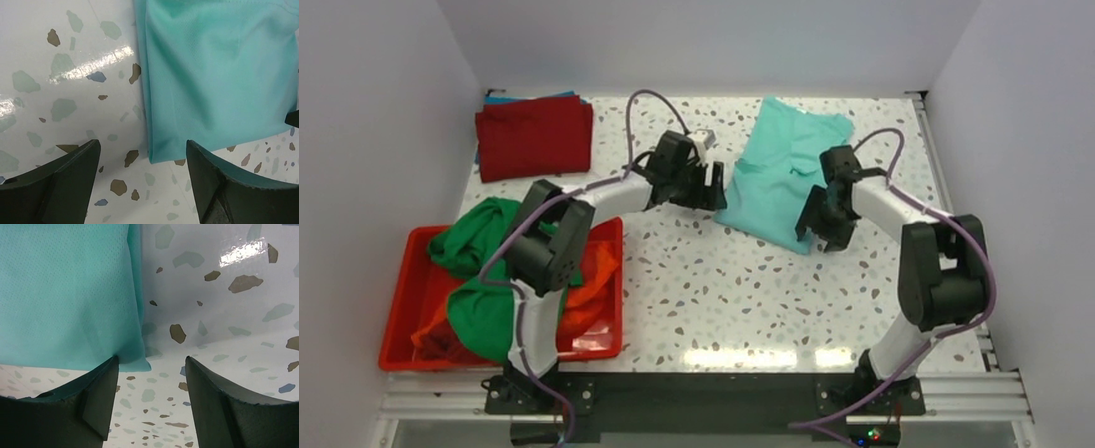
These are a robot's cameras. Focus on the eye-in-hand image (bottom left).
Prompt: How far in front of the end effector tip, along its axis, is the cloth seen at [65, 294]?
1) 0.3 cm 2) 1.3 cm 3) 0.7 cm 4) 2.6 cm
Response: 4

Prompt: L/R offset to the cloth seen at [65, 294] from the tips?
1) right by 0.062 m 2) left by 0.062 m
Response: 2

